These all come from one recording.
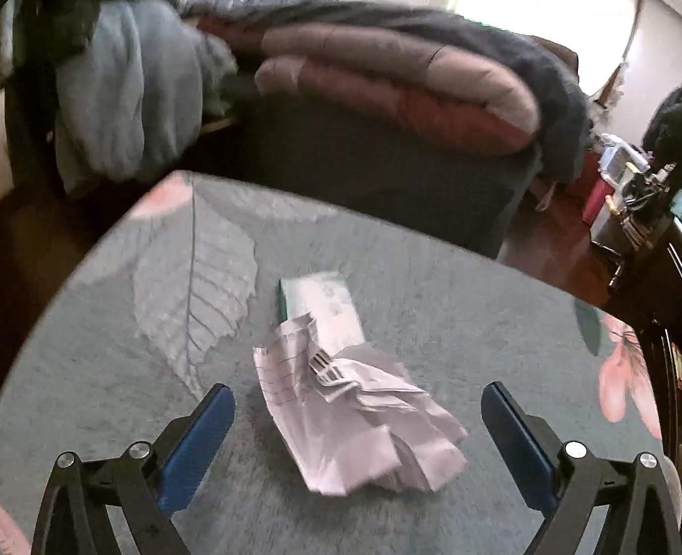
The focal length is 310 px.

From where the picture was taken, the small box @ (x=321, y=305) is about 175 millimeters away.
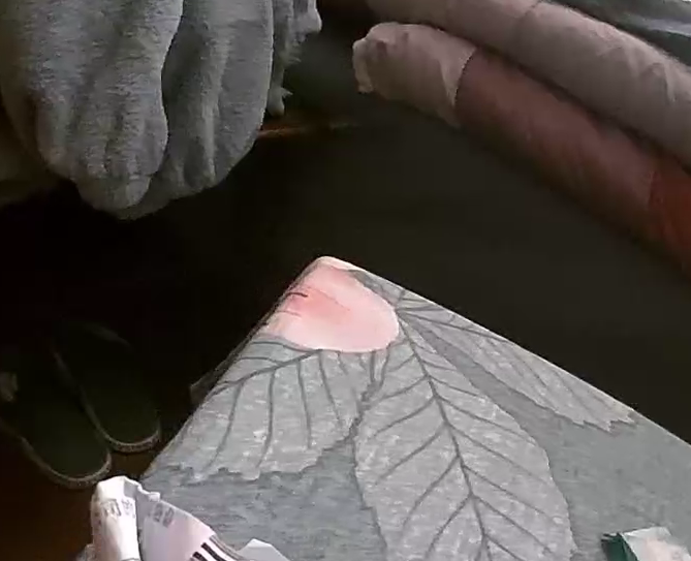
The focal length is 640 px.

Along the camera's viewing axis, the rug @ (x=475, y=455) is 250 millimeters out.
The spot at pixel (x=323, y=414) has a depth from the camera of 241 millimeters.
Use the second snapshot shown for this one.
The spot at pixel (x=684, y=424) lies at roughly 524 millimeters from the camera.
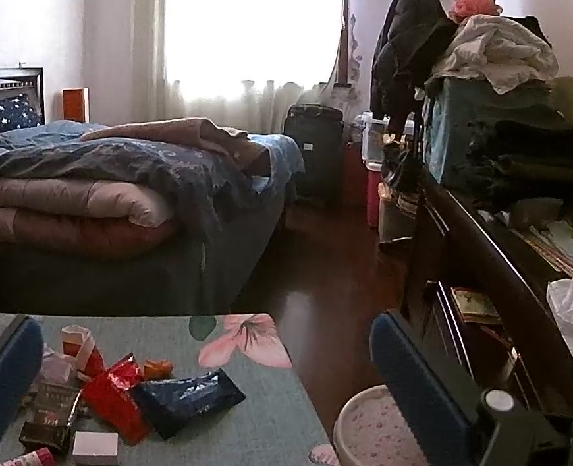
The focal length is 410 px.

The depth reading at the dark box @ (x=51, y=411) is 379 millimeters.
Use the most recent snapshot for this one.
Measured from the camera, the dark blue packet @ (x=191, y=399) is 445 millimeters away.
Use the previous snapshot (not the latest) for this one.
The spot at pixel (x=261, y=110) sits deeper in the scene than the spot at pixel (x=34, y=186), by 122 millimeters.
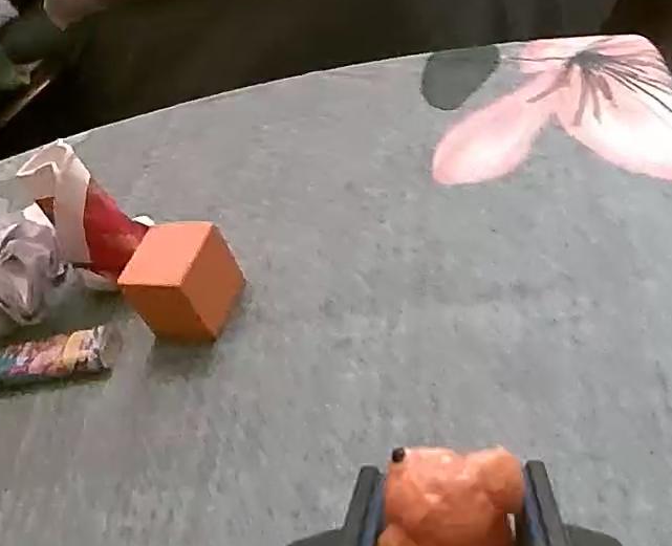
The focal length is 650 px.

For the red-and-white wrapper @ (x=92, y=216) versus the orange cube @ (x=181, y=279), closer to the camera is the orange cube.
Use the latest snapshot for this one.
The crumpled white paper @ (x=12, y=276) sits 288 millimeters from the camera.
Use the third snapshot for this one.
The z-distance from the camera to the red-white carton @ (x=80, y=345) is 473 millimeters.
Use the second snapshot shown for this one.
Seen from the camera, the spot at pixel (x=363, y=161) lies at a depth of 708 millimeters.
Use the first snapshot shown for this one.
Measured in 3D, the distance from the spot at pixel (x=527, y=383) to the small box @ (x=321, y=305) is 152 millimeters.
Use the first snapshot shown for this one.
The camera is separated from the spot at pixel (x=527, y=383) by 175 millimeters.
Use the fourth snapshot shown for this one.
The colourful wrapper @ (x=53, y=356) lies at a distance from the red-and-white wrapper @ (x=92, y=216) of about 66 millimeters.
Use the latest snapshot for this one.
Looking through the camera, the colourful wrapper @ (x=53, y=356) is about 277 millimeters away.
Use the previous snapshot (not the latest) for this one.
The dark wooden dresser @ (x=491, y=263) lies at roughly 751 millimeters from the camera.
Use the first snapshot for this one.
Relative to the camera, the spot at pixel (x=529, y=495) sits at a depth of 56 millimeters.
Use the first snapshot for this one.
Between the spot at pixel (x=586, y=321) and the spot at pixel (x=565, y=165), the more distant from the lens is the spot at pixel (x=565, y=165).
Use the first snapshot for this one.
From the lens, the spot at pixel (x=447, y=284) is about 226 millimeters away.
